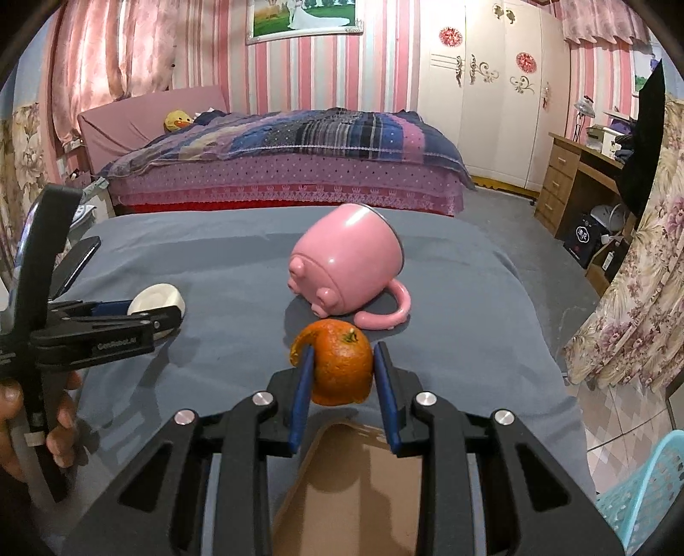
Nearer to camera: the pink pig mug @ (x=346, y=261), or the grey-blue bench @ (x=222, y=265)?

pink pig mug

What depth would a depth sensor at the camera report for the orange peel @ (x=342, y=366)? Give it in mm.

110

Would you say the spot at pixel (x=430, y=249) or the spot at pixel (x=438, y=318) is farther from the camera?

spot at pixel (x=430, y=249)

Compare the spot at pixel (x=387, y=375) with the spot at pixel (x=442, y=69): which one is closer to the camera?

spot at pixel (x=387, y=375)

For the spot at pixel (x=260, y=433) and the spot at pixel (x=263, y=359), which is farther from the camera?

spot at pixel (x=263, y=359)

